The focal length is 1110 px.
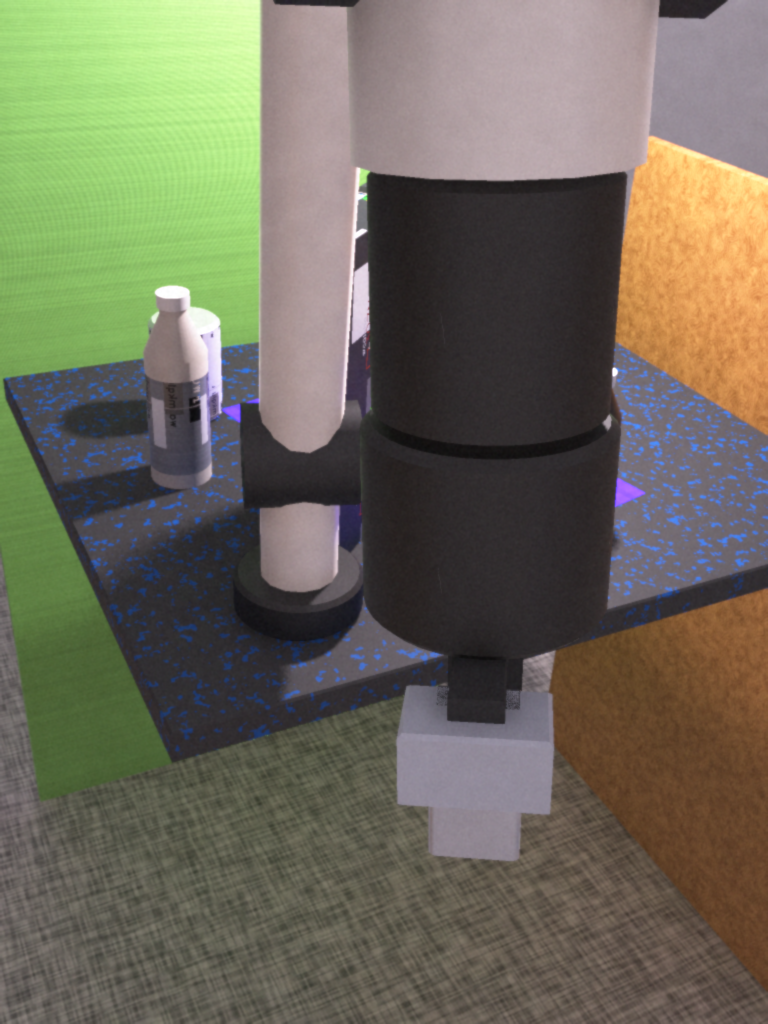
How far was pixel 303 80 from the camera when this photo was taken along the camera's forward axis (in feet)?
2.090

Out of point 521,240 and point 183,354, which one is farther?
point 183,354

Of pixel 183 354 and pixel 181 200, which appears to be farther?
pixel 181 200

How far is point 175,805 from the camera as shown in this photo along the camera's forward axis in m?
1.888

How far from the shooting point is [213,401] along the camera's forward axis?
1.192 metres

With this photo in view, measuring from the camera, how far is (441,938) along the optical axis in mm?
1687

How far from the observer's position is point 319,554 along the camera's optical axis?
0.874 metres

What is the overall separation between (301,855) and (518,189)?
5.639 feet

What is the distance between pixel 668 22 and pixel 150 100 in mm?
3279

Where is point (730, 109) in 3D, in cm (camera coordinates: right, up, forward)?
(132.7, 154.2, 425.6)

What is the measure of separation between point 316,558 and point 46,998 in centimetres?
104.1

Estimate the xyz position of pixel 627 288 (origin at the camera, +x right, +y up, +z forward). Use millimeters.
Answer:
(353, 324, 1609)

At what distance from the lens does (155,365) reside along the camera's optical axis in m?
1.017

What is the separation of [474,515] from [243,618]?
0.676 m

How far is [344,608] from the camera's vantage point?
888 mm

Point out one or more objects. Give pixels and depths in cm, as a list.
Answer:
- bottle (177, 395): 103.0 cm

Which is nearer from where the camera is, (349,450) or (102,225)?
(349,450)

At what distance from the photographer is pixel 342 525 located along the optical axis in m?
0.962
